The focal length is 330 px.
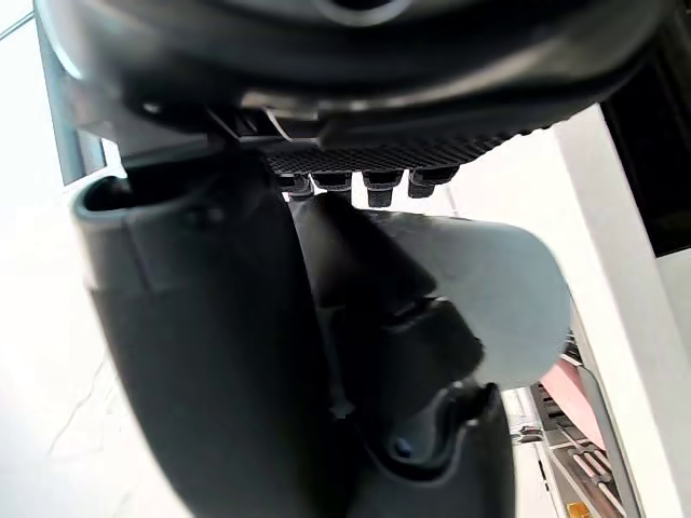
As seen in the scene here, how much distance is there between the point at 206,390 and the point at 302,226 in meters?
0.052

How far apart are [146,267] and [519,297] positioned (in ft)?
0.330

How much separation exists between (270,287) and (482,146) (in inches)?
2.11

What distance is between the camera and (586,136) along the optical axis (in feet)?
0.939

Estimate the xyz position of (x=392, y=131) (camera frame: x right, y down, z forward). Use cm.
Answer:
(0.7, -2.4, 6.0)

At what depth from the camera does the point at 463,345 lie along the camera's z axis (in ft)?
0.239

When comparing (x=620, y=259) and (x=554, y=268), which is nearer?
(x=554, y=268)

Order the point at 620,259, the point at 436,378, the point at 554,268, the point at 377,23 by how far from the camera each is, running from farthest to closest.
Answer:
the point at 620,259 > the point at 554,268 > the point at 436,378 > the point at 377,23

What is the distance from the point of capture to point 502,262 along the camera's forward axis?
0.333ft

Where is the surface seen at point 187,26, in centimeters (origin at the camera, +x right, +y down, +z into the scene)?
(-2.1, -3.0, 4.1)

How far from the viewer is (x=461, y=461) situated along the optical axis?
0.064m

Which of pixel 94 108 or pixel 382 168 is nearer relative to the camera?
pixel 94 108

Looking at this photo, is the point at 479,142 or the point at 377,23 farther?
the point at 479,142

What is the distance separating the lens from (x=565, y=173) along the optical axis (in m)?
0.295

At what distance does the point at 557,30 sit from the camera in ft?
0.149

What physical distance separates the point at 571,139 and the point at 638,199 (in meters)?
0.089

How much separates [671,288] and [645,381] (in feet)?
0.298

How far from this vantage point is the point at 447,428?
65 mm

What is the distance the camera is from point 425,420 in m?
0.065

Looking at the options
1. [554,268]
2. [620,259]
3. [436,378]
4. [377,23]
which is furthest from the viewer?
[620,259]

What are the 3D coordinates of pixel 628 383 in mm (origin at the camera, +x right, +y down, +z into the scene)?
(247, 107, 288)

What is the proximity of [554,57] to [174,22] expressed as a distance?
5.4 centimetres

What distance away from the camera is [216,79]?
0.152 ft
